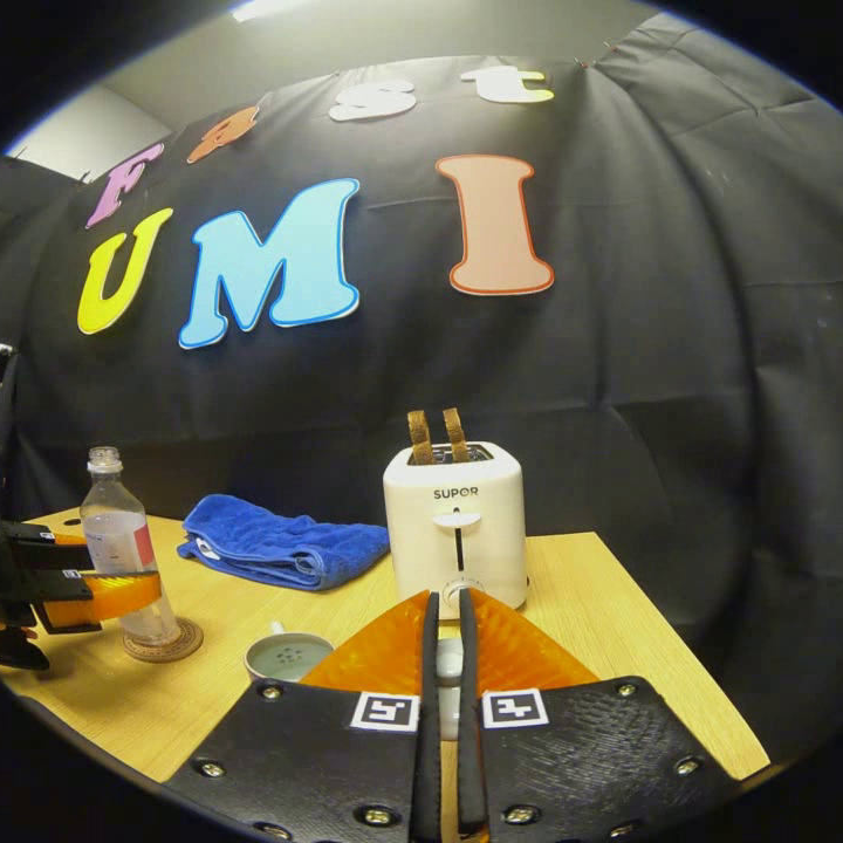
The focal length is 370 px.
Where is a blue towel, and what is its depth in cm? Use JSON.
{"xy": [305, 554], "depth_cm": 38.7}
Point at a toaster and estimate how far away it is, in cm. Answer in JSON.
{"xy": [456, 501], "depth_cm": 29.0}
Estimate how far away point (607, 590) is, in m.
0.33
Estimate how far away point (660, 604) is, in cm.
44.7
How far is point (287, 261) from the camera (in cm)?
50.9
